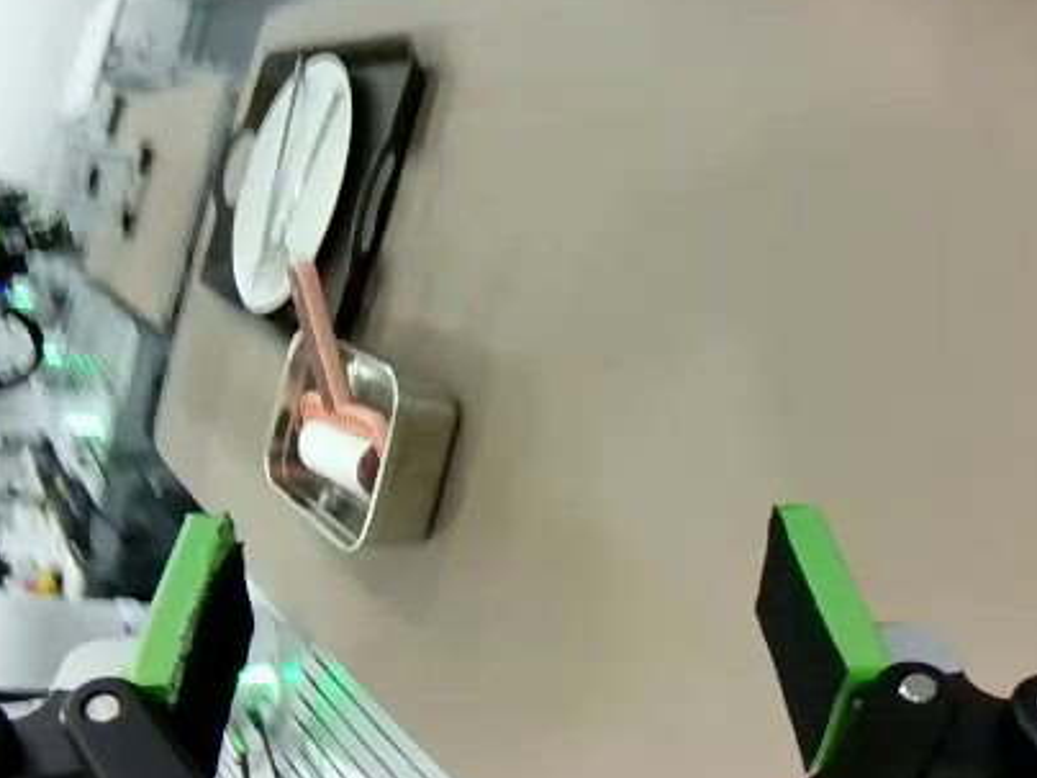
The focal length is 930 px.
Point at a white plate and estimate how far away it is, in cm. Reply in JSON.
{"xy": [319, 137], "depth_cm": 85.2}
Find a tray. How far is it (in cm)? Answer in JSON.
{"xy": [386, 73], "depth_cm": 81.0}
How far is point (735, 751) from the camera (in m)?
0.39
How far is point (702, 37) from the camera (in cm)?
50.6
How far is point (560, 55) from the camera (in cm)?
61.1
